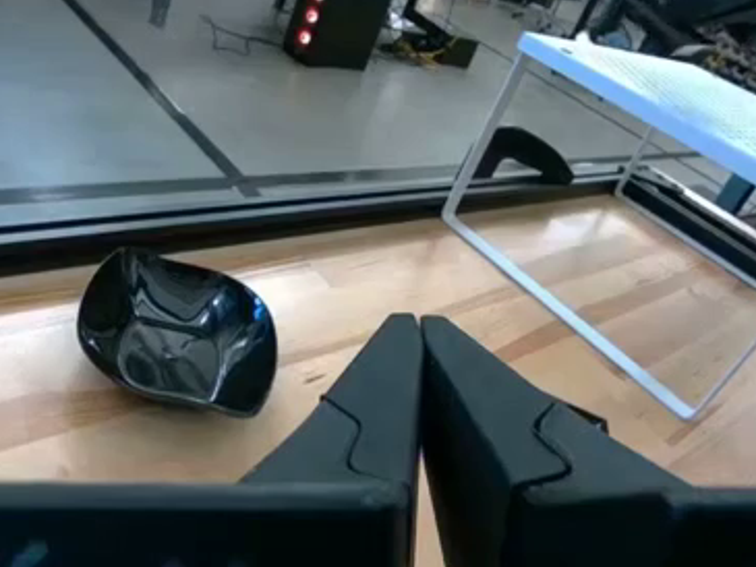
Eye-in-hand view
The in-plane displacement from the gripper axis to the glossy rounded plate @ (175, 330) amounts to 9.5 cm to the left and 8.6 cm down.
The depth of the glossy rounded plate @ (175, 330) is 29.8 cm.
